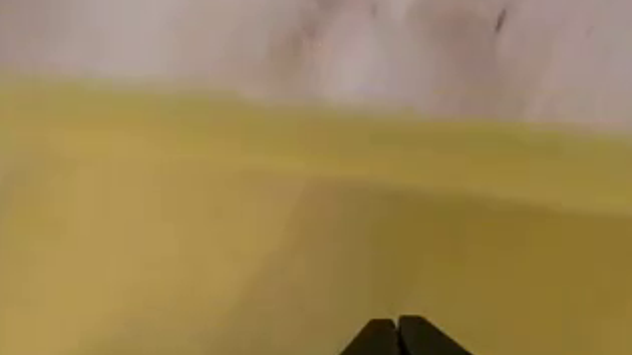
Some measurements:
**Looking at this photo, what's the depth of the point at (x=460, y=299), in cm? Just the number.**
12.8

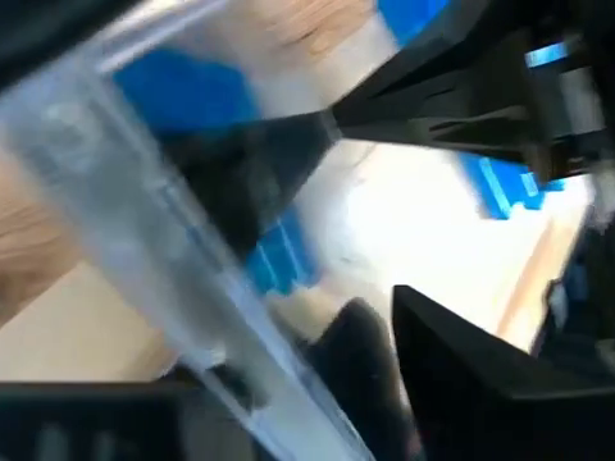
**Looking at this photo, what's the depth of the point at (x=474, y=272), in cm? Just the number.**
27.1

